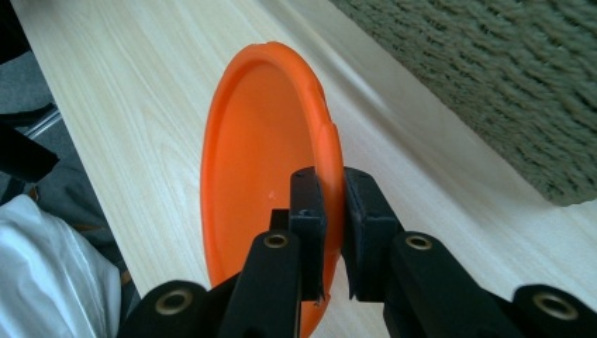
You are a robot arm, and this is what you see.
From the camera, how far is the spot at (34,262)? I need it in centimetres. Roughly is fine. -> 29 cm.
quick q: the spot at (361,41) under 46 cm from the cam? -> Yes.
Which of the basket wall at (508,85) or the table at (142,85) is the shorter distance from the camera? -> The basket wall.
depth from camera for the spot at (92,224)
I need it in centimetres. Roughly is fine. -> 34 cm.
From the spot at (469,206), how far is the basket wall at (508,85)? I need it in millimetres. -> 73 mm.
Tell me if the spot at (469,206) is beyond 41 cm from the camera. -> No.
